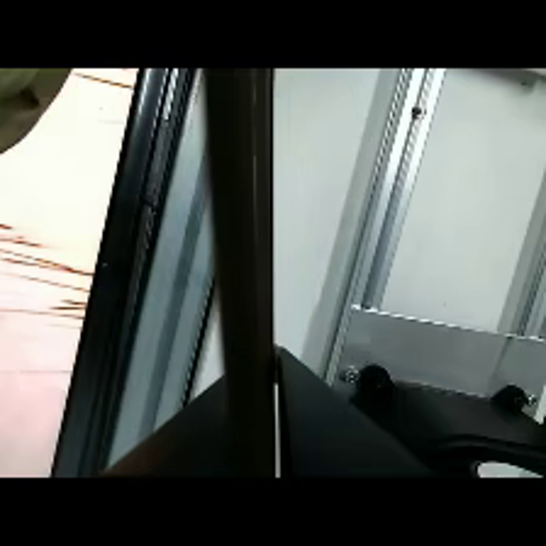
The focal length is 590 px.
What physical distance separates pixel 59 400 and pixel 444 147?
0.274 meters

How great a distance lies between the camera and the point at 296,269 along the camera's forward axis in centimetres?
35.1

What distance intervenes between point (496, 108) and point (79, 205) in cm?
25.5

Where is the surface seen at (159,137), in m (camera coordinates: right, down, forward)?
(-0.053, -0.081, 0.325)

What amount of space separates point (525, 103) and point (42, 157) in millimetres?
288

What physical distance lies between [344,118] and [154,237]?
130mm

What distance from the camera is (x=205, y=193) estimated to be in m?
0.335

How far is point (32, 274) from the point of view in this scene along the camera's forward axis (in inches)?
12.67

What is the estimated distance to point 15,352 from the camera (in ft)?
1.076

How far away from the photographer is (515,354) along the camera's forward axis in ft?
1.227

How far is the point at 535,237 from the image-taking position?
1.255 ft

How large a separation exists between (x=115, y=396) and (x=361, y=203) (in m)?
0.186

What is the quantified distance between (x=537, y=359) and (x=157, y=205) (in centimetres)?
25.9

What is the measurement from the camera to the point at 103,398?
1.134ft

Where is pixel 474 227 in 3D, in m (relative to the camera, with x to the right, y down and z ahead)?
(0.139, -0.035, 0.371)

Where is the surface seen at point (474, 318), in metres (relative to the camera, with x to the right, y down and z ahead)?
(0.144, 0.023, 0.384)

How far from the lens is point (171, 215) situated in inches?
13.10

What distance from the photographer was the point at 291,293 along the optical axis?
1.159 ft
